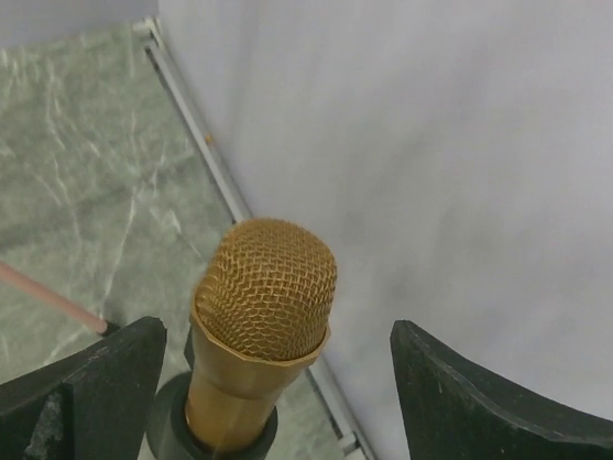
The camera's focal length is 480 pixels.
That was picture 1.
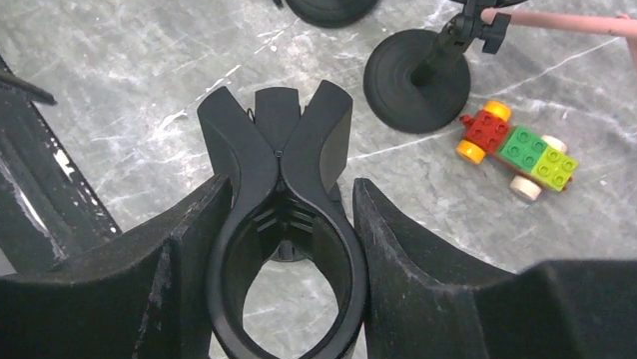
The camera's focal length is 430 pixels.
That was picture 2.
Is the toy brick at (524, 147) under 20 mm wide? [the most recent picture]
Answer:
no
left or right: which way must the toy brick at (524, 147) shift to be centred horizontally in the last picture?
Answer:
left
